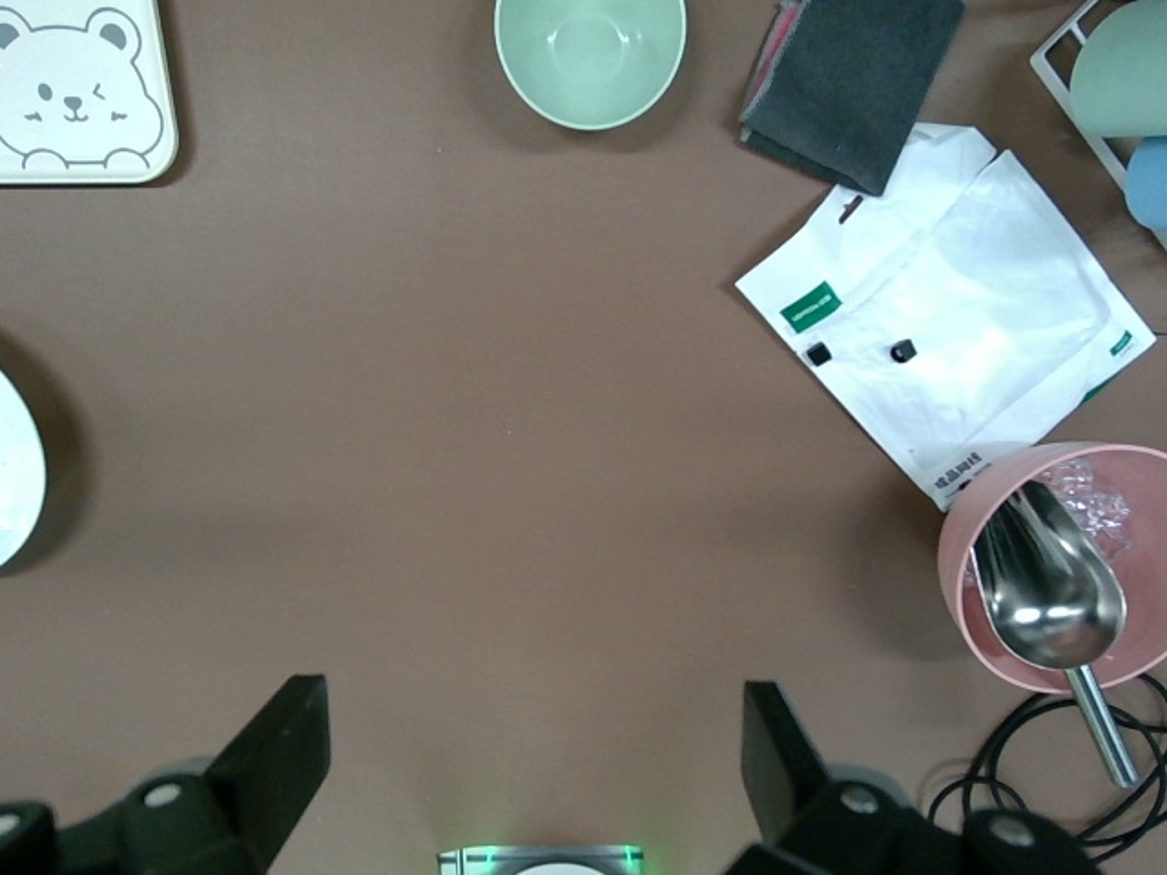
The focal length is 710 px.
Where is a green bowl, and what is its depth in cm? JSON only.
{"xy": [589, 64], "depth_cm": 48.1}
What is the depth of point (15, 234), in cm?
50.8
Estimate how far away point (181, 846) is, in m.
0.094
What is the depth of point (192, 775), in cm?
11.3
